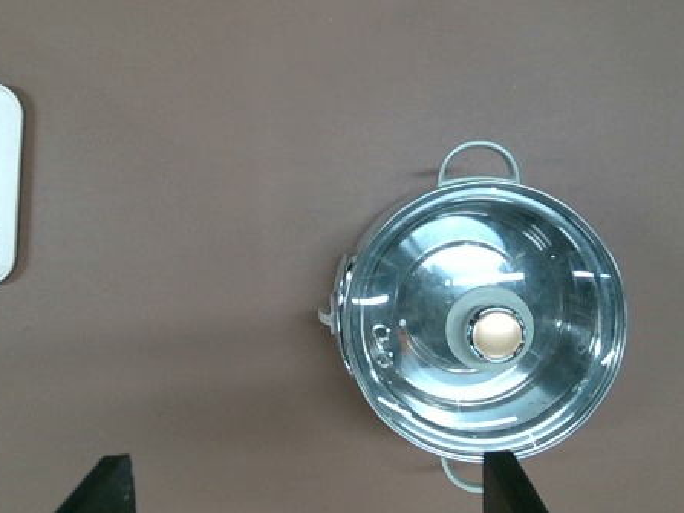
the shiny steel pot near (475, 314) fingertip range (inches) ... 12.6
